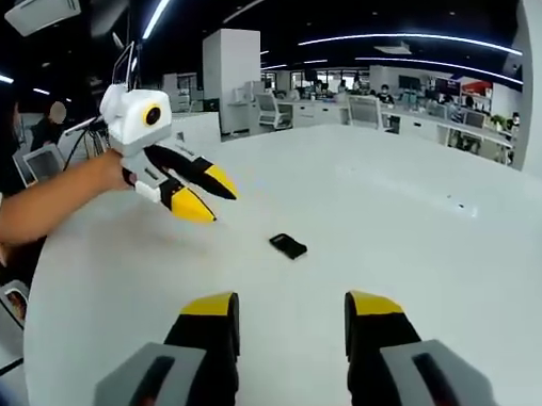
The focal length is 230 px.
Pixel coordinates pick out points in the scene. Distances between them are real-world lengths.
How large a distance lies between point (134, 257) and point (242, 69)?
4778 mm

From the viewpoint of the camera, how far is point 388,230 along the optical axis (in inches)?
9.73

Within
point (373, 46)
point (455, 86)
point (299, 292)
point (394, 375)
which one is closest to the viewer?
point (394, 375)

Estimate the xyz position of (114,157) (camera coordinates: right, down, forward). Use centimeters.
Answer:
(-20.2, -5.7, 23.5)

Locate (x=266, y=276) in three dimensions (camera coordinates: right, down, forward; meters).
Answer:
(-0.005, 0.068, 0.203)

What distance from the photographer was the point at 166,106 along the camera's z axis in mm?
232

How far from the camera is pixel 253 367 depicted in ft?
0.40

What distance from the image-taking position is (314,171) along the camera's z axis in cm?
44.1

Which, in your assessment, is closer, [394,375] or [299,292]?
[394,375]

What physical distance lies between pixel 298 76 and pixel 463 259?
18.363 ft

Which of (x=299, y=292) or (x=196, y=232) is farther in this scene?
(x=196, y=232)

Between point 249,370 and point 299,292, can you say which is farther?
point 299,292

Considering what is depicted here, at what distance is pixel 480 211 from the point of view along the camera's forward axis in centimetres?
25.4

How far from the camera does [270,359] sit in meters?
0.13

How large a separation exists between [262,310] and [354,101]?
7.927 ft

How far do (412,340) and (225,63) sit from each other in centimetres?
485.4

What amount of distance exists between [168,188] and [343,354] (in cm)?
22.7

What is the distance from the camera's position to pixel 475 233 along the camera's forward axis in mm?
210

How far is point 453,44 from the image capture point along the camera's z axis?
8.374 ft

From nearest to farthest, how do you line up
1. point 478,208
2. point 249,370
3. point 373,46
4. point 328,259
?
point 249,370, point 328,259, point 478,208, point 373,46

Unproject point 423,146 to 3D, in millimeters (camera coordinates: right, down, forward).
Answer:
(527, -200, 643)

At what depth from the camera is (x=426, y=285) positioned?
0.16 meters

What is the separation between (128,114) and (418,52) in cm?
581.0
